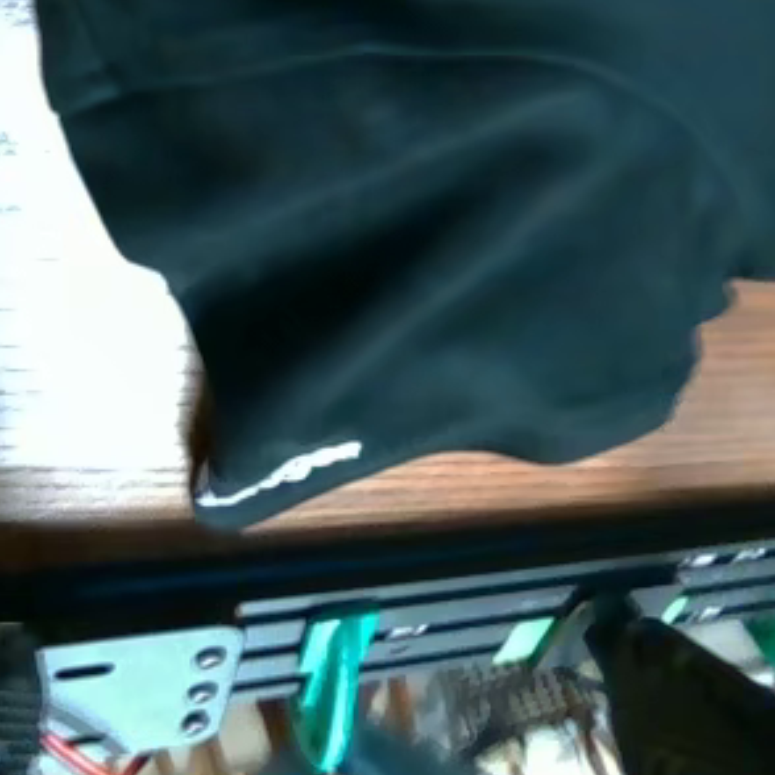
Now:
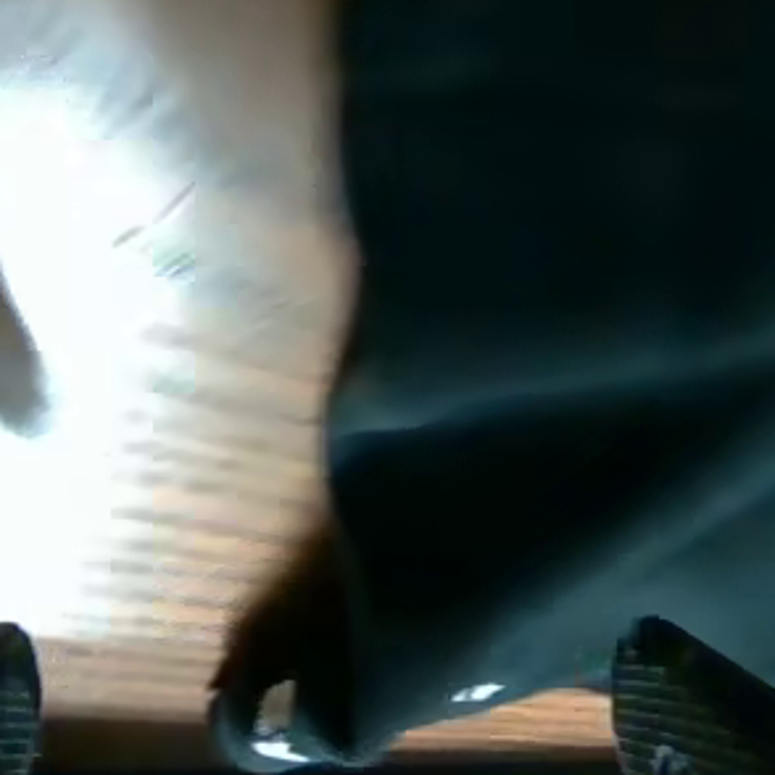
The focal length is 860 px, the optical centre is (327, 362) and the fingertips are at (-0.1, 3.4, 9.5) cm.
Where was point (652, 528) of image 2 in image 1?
[390, 311]
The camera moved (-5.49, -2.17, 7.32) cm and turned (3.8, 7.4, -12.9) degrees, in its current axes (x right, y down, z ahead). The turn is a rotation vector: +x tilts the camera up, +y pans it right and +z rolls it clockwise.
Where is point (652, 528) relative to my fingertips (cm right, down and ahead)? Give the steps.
Match in image 1: (390, 311)
Lens distortion: small
With the camera's turn undone = (390, 311) rotated by (-3.8, -7.4, 12.9) degrees = (283, 371)
Disparity in x = 283 − 652 = -369 px
Pixels from centre = 283 − 327 = -44 px
Depth = (focal length × move right − pixels from centre × move ahead) / disparity = (860 × (-5.49) − (-44) × 7.32) / (-369) = (-4721.4 − (-322.08)) / (-369) = -4399.32 / (-369) = 11.9 cm
Right of the camera = (x − centre x) × depth / focal length = (652 − 327) × 11.9 / 860 = 4.5 cm
Down from the camera = (y − centre y) × depth / focal length = (528 − 362) × 11.9 / 860 = 2.3 cm
From the fingertips = (right, down, depth) − fingertips = (4.5, 2.3, 11.9) − (-0.1, 3.4, 9.5) = (4.6, -1.1, 2.4) cm
Is that point where the fingertips would close? no
